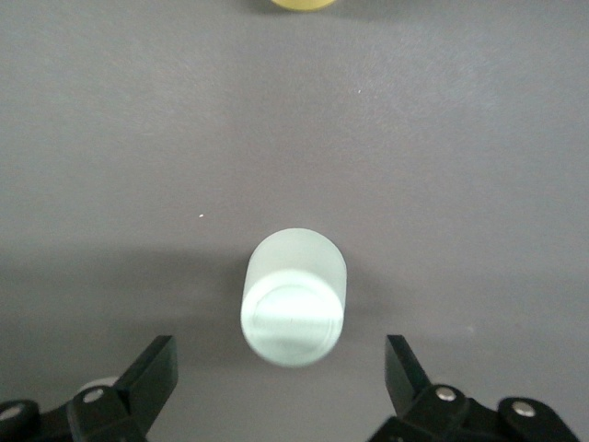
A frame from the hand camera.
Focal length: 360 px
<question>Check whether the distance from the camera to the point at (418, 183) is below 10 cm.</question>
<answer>No</answer>
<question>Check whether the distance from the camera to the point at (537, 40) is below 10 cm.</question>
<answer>No</answer>
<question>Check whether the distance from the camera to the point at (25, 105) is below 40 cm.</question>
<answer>Yes</answer>
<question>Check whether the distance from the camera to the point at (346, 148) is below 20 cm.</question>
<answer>No</answer>
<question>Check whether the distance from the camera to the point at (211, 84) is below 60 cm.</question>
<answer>Yes</answer>
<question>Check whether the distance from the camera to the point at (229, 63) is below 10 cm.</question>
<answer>No</answer>
